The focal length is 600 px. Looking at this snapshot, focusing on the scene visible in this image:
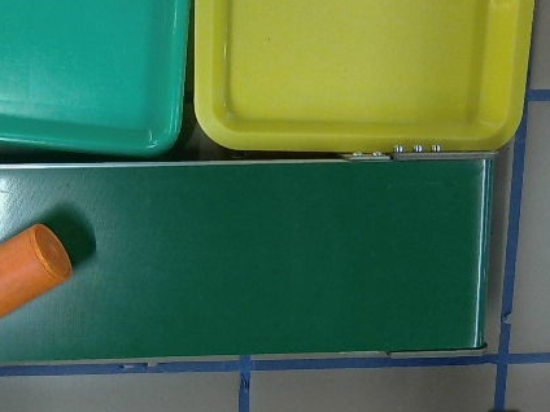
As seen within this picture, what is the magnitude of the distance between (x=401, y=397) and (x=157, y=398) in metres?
0.225

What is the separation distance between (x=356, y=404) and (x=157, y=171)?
29.2cm

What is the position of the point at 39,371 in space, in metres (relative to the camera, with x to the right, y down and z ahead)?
(-0.212, 0.149, 0.534)

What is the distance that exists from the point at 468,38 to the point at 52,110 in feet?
1.151

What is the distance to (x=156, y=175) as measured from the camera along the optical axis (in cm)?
43.9

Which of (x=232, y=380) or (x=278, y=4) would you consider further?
(x=232, y=380)

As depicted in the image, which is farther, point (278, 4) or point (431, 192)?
point (278, 4)

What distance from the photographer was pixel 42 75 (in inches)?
19.21

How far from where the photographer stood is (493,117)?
504mm

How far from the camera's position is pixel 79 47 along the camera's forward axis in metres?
0.486

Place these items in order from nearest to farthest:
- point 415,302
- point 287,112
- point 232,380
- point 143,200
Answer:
point 143,200 → point 415,302 → point 287,112 → point 232,380

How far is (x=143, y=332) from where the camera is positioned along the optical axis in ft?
1.505

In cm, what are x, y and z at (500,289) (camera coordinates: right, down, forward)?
(20.3, 7.6, 55.2)

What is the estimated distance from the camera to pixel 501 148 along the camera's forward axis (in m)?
0.528

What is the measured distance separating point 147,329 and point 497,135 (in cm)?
32.0

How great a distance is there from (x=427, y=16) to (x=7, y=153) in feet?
1.205

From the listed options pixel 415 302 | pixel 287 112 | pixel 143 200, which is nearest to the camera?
pixel 143 200

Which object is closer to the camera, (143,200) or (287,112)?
(143,200)

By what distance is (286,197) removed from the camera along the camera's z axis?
450mm

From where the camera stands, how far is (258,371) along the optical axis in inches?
21.61

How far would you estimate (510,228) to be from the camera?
54.3 cm

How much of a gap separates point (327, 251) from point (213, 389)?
18.7 cm

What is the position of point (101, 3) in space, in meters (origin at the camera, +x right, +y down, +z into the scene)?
(-0.139, -0.163, 0.481)
